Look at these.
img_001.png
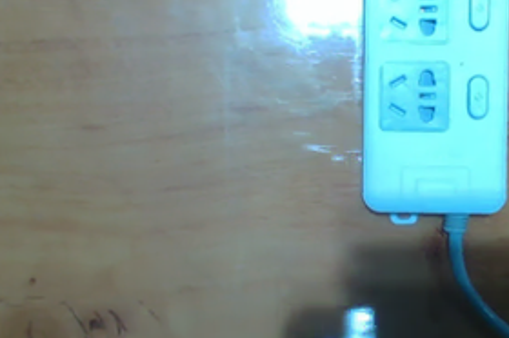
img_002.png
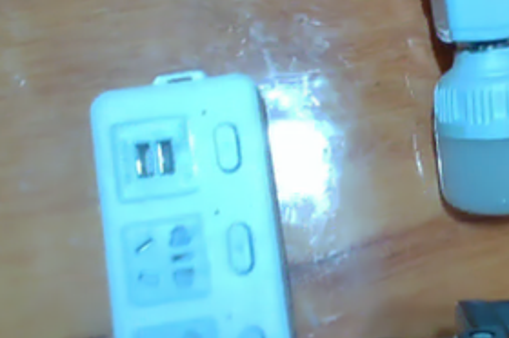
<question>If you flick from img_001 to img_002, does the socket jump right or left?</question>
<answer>Left</answer>
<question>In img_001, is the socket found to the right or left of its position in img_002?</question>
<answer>Right</answer>
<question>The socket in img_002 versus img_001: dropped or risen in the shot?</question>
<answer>Dropped</answer>
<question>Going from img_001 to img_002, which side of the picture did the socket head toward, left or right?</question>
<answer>Left</answer>
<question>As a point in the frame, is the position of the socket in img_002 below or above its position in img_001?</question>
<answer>Below</answer>
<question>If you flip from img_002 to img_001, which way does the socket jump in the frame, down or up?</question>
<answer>Up</answer>
